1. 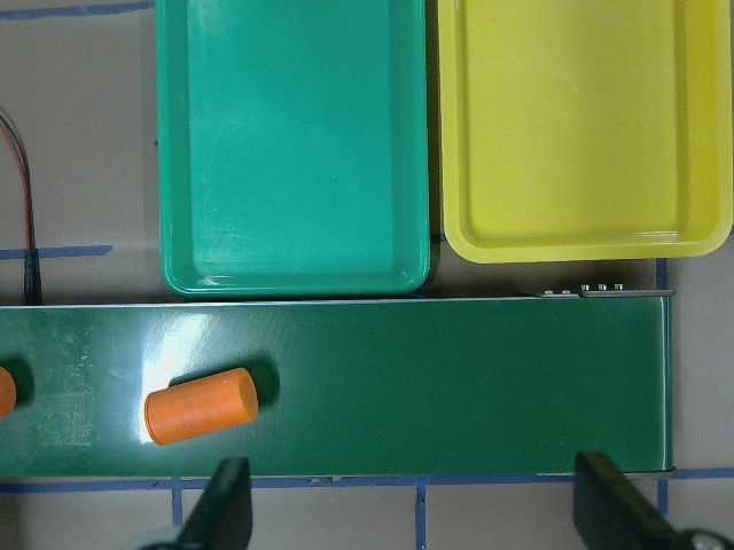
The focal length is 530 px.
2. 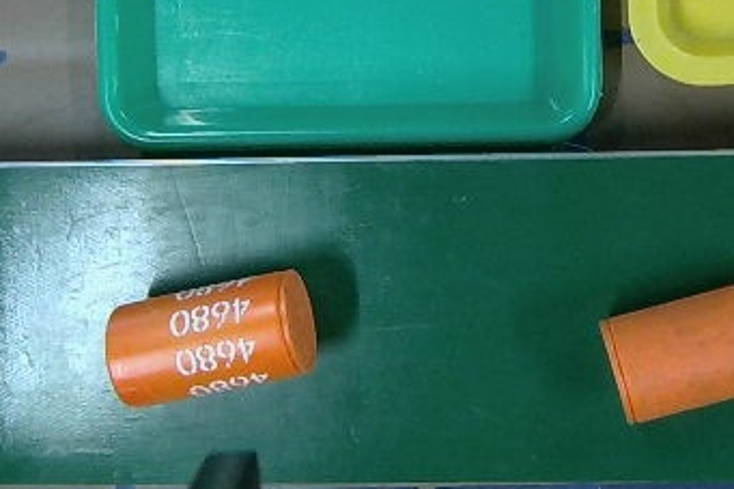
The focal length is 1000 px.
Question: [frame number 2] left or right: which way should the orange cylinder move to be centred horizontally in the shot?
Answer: right

